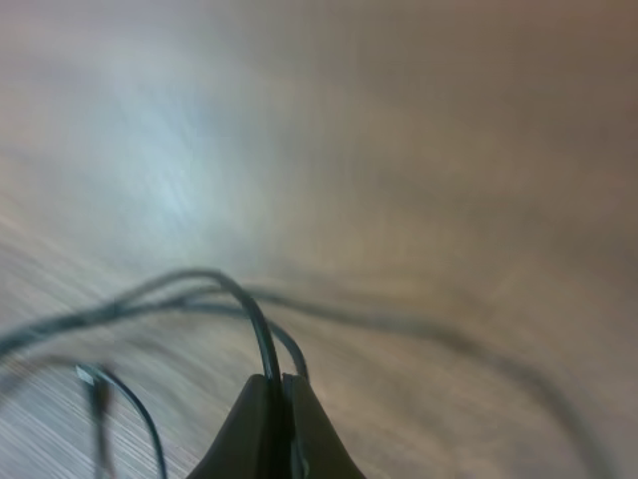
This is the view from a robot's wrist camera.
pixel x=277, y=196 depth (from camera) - 21.3 centimetres.
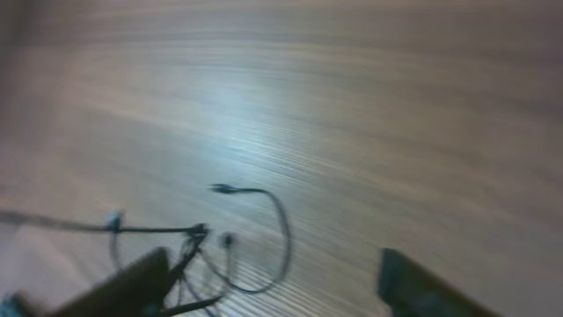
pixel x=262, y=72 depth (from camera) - 38.0 centimetres.
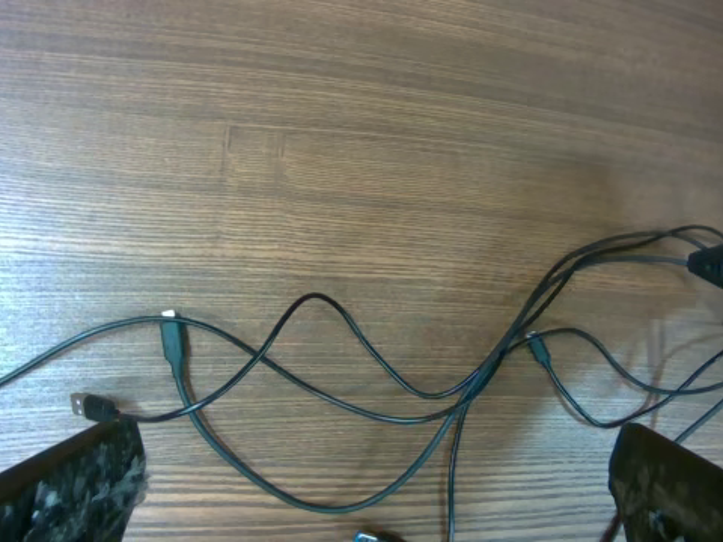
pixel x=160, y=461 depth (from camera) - 28.8 centimetres.
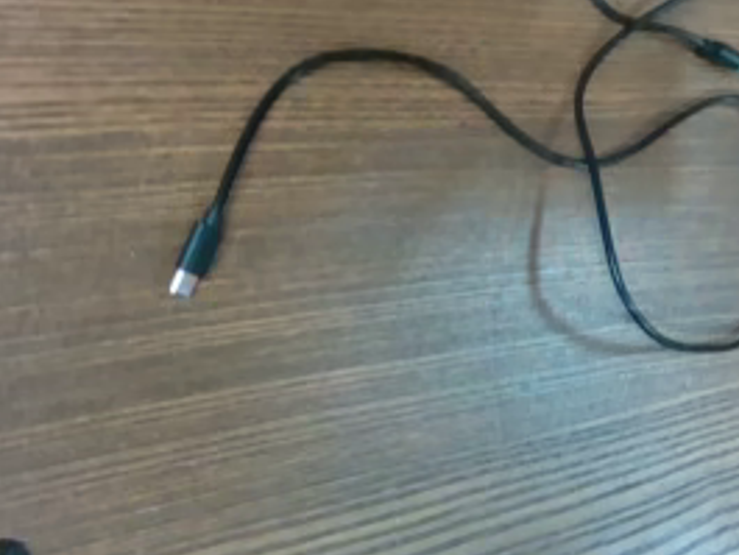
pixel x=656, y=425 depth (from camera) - 36.1 centimetres.
